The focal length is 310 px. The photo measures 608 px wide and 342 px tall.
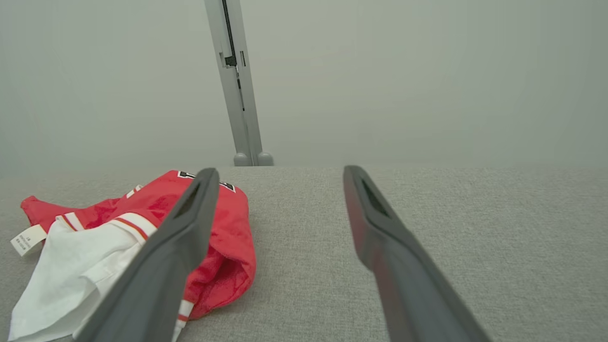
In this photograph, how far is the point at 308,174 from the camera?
456 millimetres

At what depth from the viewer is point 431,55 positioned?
2.229ft

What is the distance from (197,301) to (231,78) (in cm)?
60.5

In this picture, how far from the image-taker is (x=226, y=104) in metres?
0.772

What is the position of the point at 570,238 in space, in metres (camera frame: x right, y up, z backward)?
(0.241, -0.061, -0.307)

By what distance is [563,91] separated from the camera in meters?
0.695

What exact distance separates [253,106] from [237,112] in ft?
0.150

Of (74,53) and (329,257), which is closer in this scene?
(329,257)

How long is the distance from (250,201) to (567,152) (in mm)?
766

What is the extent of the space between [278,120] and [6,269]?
1.941 ft

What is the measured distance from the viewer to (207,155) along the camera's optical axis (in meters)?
0.849

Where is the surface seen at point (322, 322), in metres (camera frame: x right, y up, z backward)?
(0.013, -0.112, -0.242)

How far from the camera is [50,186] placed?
1.553 feet

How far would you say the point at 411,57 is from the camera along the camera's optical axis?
2.243 feet

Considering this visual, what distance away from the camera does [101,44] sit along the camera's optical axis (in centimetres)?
71.8

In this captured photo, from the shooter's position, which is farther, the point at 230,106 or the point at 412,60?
the point at 230,106

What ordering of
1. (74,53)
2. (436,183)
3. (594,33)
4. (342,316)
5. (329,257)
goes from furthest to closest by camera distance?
(74,53) → (594,33) → (436,183) → (329,257) → (342,316)

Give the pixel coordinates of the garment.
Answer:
(131, 241)
